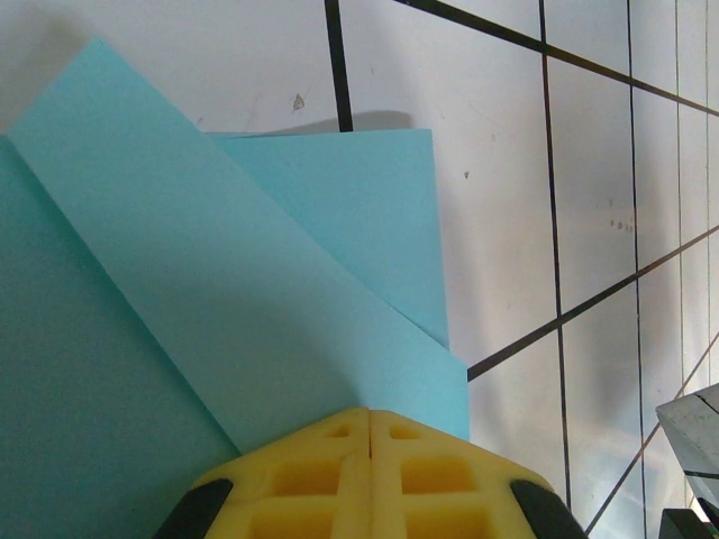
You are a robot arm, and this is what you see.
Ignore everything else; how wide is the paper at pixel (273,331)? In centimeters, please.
3.2 cm.

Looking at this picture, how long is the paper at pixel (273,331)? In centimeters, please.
7.4 cm.

